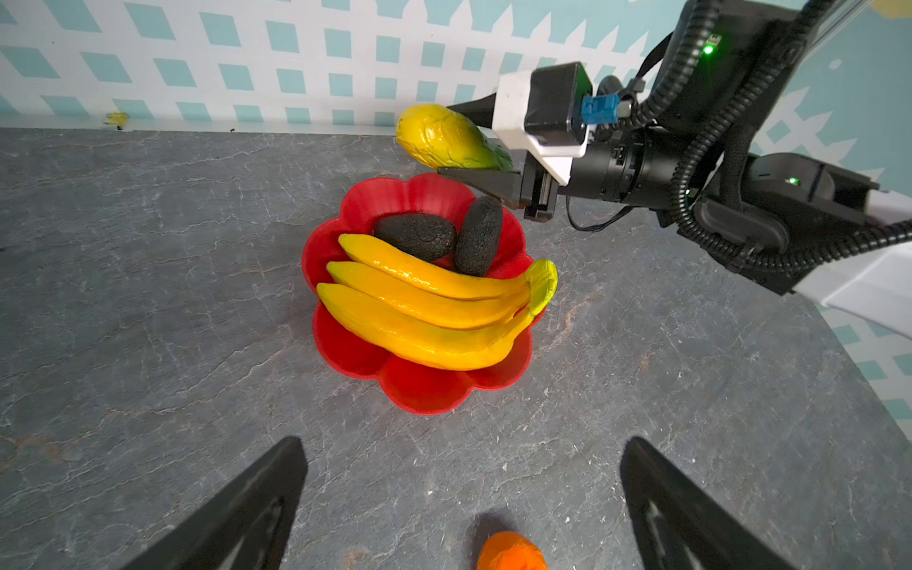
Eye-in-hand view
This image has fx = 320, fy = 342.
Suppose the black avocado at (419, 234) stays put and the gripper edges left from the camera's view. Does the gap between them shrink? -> yes
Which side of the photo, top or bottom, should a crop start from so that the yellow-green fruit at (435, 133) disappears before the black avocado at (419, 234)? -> top
